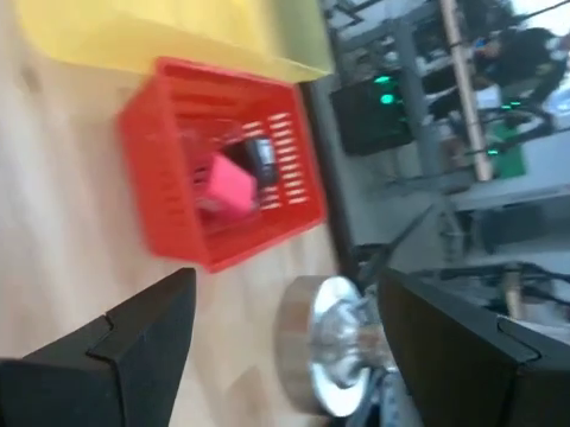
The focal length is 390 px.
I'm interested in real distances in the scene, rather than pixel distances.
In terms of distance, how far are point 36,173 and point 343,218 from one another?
337mm

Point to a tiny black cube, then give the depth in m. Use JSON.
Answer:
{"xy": [259, 159], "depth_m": 0.293}

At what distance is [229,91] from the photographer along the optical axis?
0.862 ft

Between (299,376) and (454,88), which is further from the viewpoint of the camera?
(454,88)

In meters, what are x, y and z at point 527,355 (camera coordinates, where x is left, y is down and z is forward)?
(-0.038, 0.022, 0.063)

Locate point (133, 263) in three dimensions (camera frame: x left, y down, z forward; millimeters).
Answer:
(90, 30, 221)

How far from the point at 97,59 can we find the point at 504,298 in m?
3.439

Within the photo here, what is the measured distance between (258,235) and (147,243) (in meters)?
0.072

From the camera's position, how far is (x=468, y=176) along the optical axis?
2.699 metres

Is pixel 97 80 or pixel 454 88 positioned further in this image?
pixel 454 88

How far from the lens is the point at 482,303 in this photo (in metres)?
3.138

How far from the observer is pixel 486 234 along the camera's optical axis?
425.5 cm

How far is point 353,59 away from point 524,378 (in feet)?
10.334

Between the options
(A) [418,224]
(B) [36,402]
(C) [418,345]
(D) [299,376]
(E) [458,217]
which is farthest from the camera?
(E) [458,217]

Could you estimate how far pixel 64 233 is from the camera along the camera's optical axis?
0.188 m

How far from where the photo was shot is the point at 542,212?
3.921 metres

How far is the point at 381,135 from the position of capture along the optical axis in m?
2.644

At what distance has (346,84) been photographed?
2.843 meters
